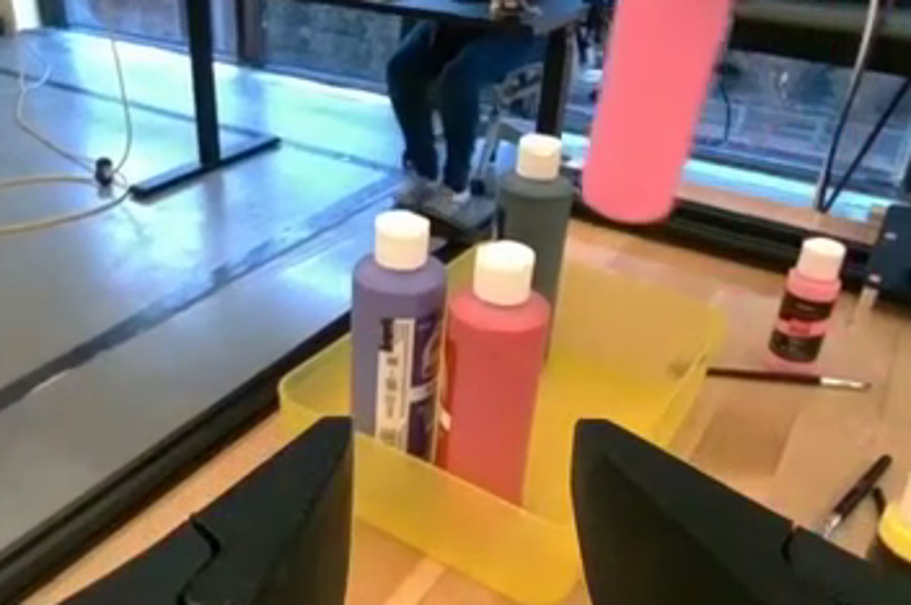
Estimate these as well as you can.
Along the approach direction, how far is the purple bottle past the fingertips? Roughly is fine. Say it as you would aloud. thirty-one centimetres
